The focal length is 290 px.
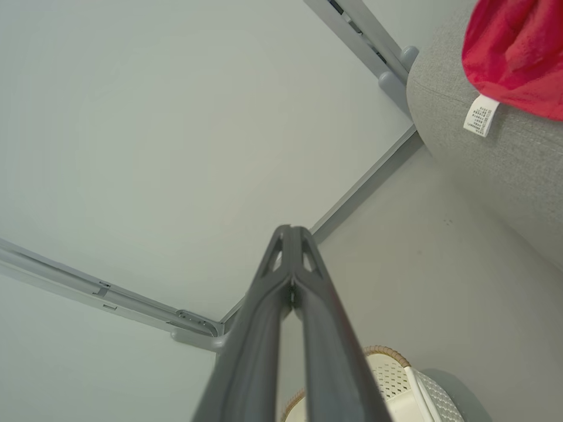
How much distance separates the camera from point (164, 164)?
69.1 centimetres

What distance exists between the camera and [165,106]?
623 millimetres

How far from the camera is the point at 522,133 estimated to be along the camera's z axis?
210 mm

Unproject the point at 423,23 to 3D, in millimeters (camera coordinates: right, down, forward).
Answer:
(295, -390, 578)

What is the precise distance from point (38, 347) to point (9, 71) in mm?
589

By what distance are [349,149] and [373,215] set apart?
0.187m

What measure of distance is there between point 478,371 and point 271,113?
606mm

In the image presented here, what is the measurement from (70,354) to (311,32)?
0.893 m

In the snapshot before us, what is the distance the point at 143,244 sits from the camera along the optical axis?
0.808 metres

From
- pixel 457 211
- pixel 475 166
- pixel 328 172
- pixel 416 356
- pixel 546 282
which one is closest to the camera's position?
pixel 475 166

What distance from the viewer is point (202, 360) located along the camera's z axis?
0.853 meters

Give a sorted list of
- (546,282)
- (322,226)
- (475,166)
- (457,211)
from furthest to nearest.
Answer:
1. (322,226)
2. (457,211)
3. (546,282)
4. (475,166)

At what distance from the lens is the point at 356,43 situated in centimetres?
59.6

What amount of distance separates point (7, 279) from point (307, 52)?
34.40 inches

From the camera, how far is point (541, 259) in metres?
0.415

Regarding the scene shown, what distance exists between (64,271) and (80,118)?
1.531 ft

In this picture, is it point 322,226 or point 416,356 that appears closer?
point 416,356

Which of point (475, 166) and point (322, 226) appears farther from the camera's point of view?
point (322, 226)

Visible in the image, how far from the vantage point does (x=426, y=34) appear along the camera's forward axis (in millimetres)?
589

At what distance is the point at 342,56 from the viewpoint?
0.606 meters

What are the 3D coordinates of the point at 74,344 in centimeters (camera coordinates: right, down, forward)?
(-49.3, 31.9, 67.0)

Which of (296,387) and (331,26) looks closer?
(331,26)

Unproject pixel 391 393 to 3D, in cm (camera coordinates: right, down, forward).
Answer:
(17.3, 28.8, 44.5)
